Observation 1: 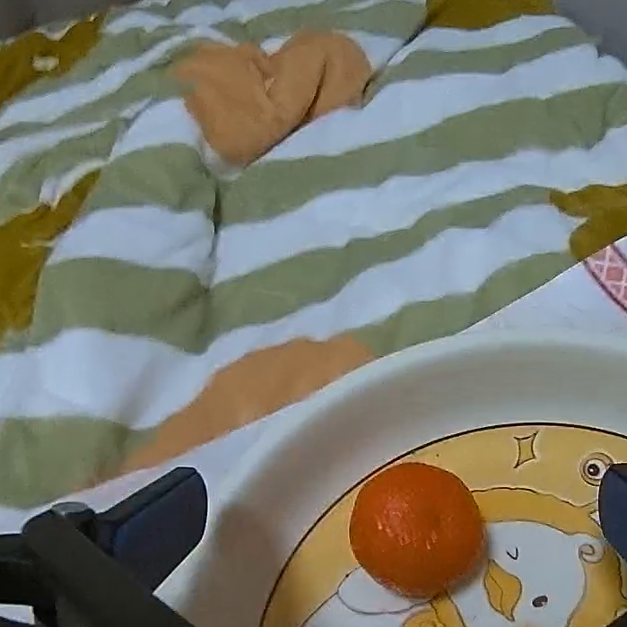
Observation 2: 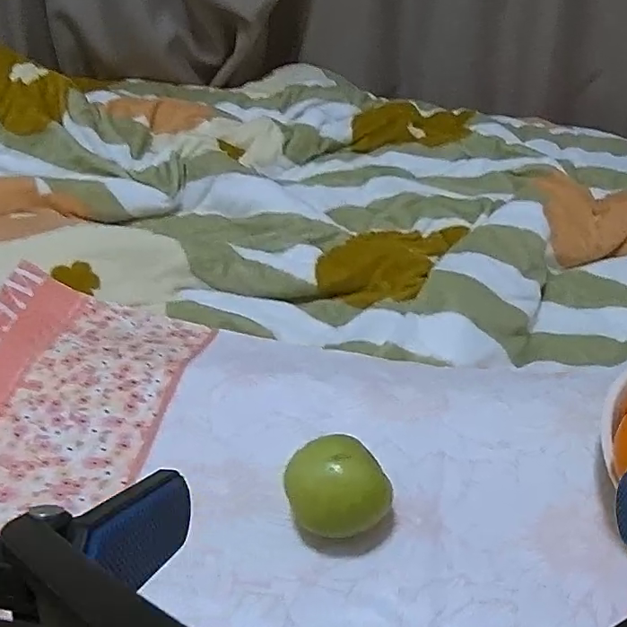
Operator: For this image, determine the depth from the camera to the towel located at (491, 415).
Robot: 16.1 in
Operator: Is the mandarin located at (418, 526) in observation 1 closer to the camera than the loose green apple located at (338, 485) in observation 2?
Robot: yes
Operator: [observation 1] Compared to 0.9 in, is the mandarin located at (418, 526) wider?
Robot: yes
